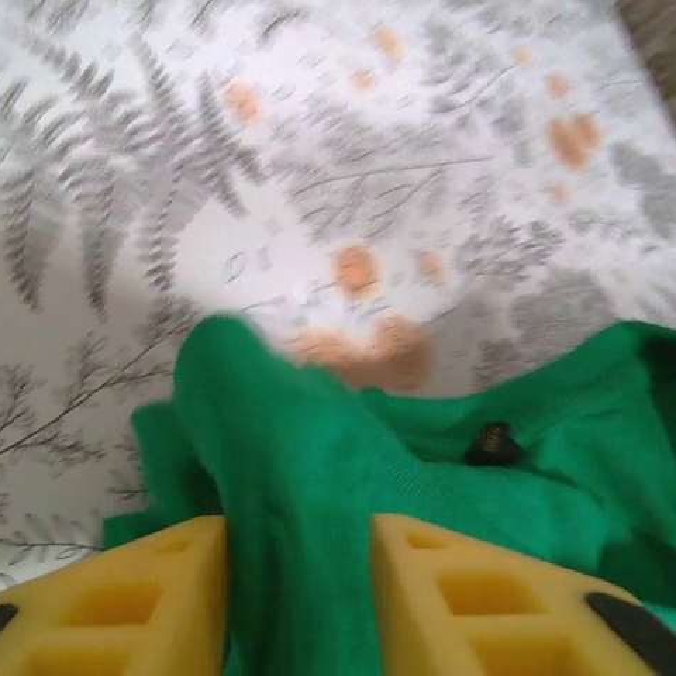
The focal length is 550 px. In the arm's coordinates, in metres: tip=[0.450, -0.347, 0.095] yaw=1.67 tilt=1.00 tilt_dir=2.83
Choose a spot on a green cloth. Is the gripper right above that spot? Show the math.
Green cloth: pixel (630, 380)
Spot straight below the gripper: (273, 543)
Offset right in the image ≈ 0.144 m
Offset up in the image ≈ 0.058 m
Image right, in the arm's axes = (cos(yaw), sin(yaw)) = (cos(1.67), sin(1.67)) = (-0.099, 0.995)
Image up, in the arm's axes = (-sin(yaw), cos(yaw)) = (-0.995, -0.099)
Move = offset right × image right + offset up × image up = 0.144 × (-0.099, 0.995) + 0.058 × (-0.995, -0.099) = (-0.072, 0.138) m
Goal = tip + move = (0.450, -0.347) + (-0.072, 0.138) = (0.378, -0.209) m
Length of the move = √((-0.072)² + 0.138²) = 0.156 m
Lined up (within 0.02 m)? 0.156 ≥ 0.02, so no
